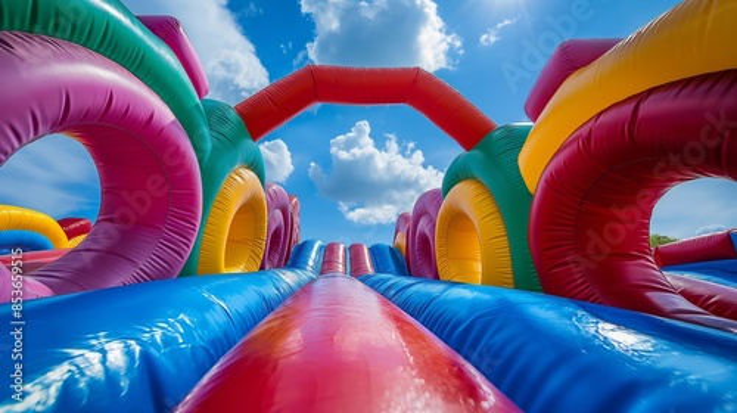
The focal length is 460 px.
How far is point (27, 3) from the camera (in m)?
2.206
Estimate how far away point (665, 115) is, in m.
2.211
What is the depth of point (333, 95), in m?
5.360
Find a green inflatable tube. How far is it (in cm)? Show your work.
Pixel: (223, 162)
Opposite edges: (193, 275), (235, 111)
Apparent span = sqrt((235 - 193)^2 + (275 - 111)^2) = 169 px
True span: about 156.0 cm
Depth = focal length * true span / apparent span = 460 * 156.0 / 169 = 424.6 cm
